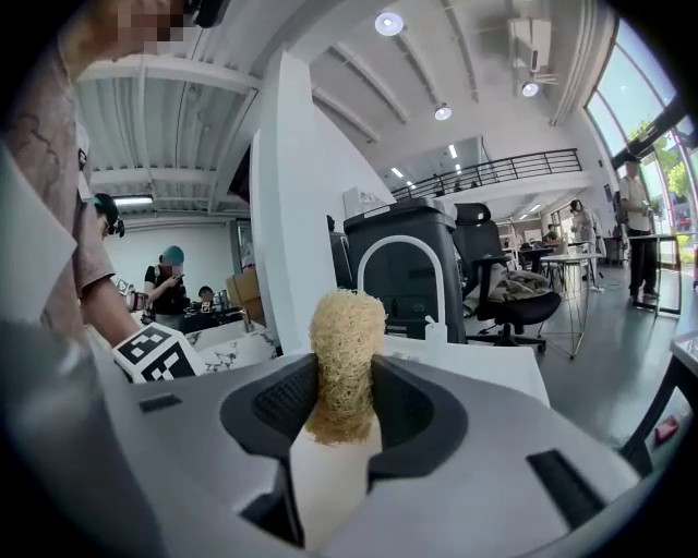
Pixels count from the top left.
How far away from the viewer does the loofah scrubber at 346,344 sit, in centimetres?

9.6

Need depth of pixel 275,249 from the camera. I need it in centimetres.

62.7

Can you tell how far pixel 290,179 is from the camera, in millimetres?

605

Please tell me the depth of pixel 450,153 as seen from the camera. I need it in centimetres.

428.3

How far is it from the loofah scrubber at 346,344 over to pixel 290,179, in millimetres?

711

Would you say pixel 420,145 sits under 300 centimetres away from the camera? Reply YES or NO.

NO

